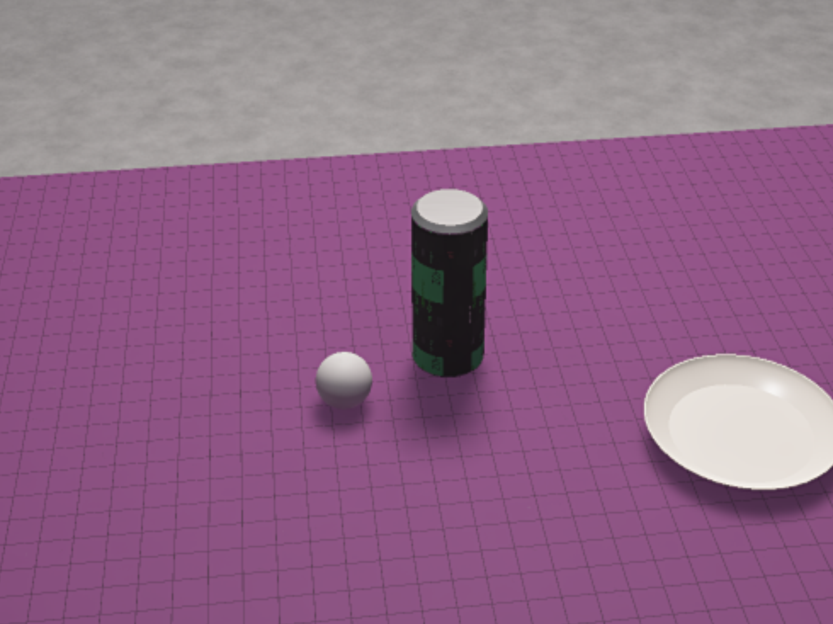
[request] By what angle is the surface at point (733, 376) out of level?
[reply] 29 degrees
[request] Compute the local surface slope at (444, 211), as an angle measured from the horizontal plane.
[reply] 0 degrees
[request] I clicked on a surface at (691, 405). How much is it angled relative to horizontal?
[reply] 1 degree
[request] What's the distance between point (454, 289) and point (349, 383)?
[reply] 10 cm
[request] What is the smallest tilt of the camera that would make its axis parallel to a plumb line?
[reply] 52 degrees
